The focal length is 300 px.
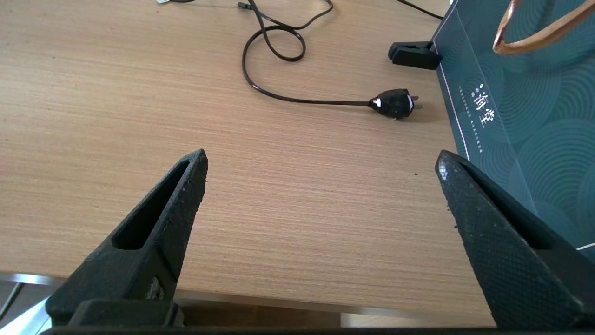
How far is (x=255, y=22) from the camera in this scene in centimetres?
41.3

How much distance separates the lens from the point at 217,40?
15.08 inches

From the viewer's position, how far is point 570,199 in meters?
0.222

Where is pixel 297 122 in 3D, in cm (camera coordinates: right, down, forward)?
(-0.2, -5.1, 33.7)

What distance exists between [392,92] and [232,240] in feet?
0.808

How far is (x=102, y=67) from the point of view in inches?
13.07

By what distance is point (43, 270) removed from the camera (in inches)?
8.89

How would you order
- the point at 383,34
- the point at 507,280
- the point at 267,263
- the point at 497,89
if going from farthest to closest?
1. the point at 383,34
2. the point at 497,89
3. the point at 267,263
4. the point at 507,280

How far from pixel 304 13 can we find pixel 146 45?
8.76 inches

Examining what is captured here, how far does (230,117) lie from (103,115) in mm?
126

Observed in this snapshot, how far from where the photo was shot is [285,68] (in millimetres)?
376

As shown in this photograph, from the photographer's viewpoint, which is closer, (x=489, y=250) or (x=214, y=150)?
(x=489, y=250)

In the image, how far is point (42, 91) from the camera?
305 millimetres

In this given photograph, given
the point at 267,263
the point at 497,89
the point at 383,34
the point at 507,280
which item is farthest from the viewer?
the point at 383,34

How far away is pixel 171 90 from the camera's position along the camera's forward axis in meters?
0.331

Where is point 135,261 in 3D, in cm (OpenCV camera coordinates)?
(-3.8, 2.2, 6.9)

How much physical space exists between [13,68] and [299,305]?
0.378 m

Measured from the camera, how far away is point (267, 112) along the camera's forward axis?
0.337 meters

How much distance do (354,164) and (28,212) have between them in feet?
0.971

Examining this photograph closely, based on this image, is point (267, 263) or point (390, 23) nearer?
point (267, 263)

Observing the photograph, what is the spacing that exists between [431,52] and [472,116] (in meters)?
0.123

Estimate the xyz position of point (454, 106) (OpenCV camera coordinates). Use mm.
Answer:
(196, -77, 373)

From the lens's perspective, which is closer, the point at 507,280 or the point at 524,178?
the point at 507,280
